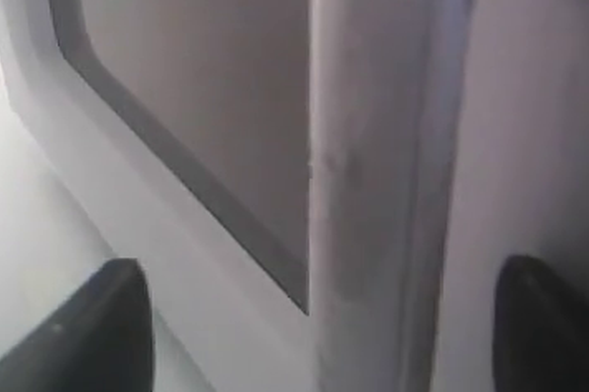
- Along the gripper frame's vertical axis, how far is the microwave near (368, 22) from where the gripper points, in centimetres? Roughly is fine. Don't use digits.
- five centimetres up
